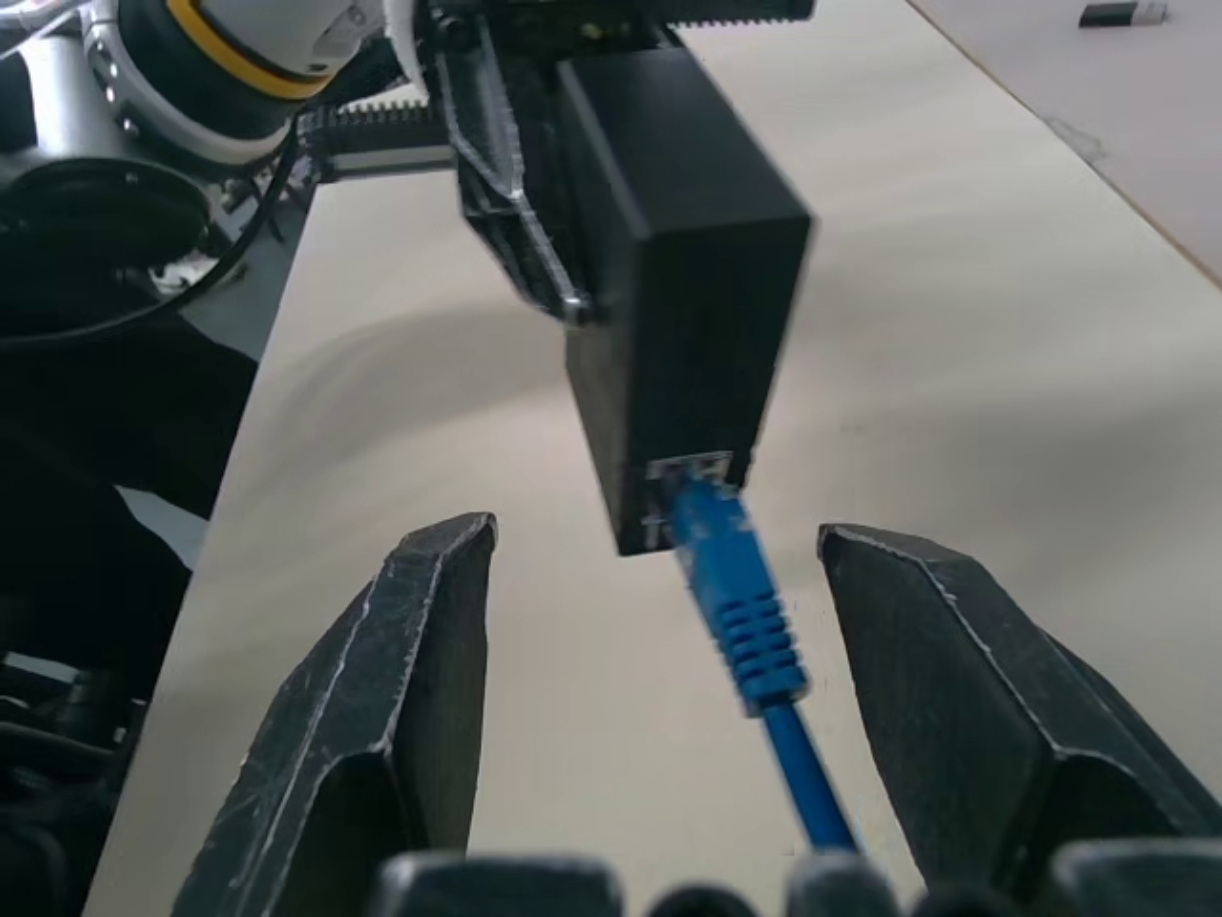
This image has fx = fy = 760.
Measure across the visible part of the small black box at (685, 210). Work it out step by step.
Actual span: about 5.9 cm
Opposite edges: (680, 48), (695, 455)
Span in pixels = sqrt((695 - 680)^2 + (455 - 48)^2) = 407 px
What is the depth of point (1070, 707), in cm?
6.2
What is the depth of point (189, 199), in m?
0.26
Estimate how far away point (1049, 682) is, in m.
0.06
